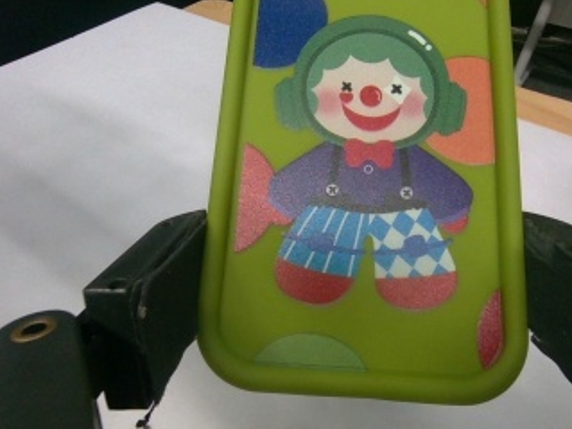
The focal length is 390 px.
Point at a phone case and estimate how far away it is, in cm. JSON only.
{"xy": [363, 295], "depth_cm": 8.4}
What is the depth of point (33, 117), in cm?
33.5
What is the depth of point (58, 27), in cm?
92.0
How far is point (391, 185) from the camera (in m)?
0.088
